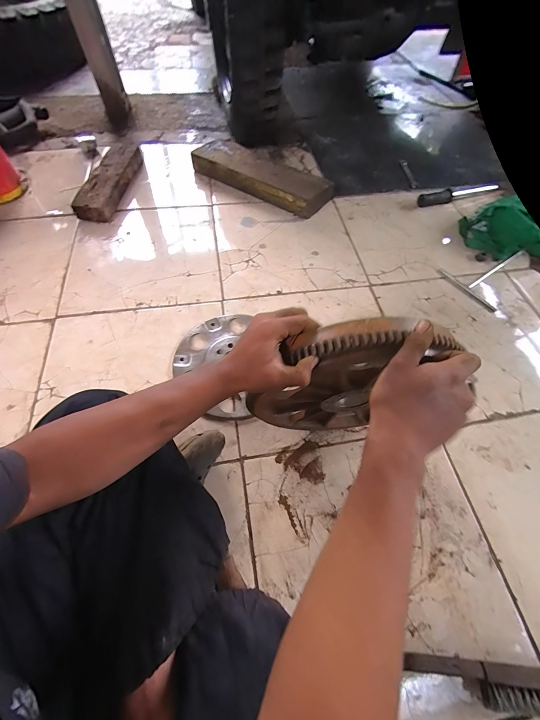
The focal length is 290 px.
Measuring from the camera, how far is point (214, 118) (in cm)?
126.5

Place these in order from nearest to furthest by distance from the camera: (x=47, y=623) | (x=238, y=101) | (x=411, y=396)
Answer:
(x=411, y=396), (x=47, y=623), (x=238, y=101)

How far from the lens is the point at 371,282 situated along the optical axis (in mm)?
820

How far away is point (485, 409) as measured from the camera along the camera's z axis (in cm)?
63.5

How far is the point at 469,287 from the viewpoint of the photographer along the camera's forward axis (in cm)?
80.8

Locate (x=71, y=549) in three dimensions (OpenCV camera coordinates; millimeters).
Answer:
(-225, 215, 335)

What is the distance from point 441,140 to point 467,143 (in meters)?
0.095

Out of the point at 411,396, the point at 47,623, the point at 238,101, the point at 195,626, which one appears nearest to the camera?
the point at 411,396

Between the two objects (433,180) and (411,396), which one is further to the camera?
(433,180)

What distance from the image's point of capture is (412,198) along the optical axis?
0.989 metres

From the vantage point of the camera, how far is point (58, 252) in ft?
2.745

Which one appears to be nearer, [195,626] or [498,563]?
[195,626]

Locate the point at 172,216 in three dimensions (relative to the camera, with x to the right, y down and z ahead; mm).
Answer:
(-315, -464, 954)

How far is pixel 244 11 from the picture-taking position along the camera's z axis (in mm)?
688

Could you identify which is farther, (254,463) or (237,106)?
(237,106)

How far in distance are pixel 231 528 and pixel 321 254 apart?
0.731 metres

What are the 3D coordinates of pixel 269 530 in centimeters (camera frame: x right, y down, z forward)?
(0.0, 30.0, 51.7)

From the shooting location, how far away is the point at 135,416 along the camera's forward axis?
0.332 meters

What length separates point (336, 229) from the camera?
0.924m

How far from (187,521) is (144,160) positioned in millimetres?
1175

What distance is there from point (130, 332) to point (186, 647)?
23.40 inches

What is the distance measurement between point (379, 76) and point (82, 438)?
2.036m

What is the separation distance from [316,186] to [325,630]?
1.000 meters
